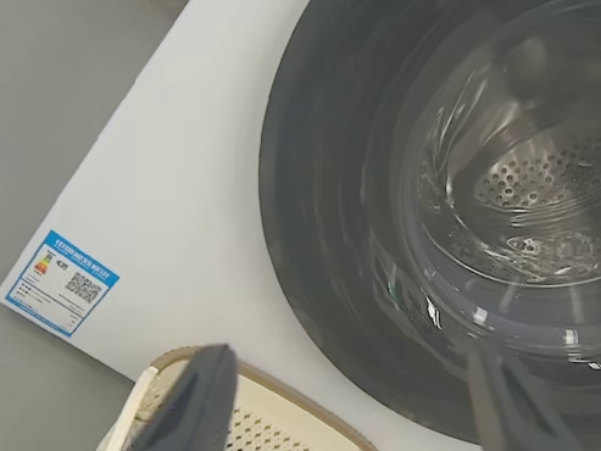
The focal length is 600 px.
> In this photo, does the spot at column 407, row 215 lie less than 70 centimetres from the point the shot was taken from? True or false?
true
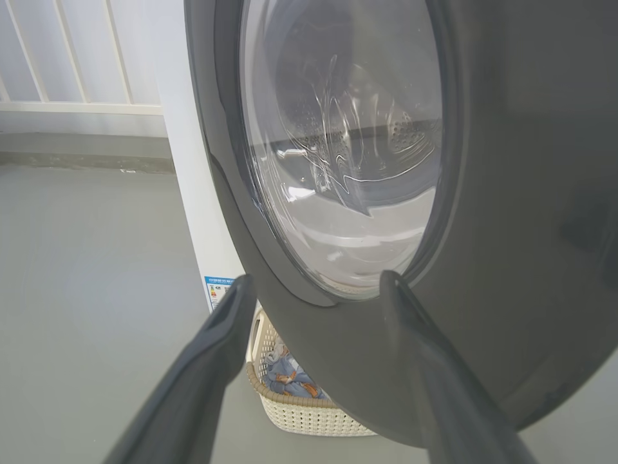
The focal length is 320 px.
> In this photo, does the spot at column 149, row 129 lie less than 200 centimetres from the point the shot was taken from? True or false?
true
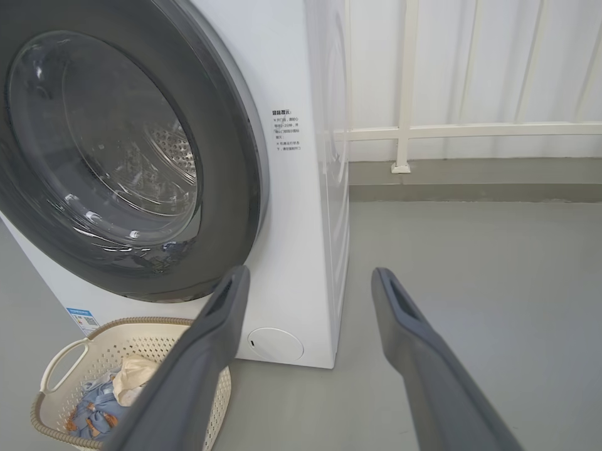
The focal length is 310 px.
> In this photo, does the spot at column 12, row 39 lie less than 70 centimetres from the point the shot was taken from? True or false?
true
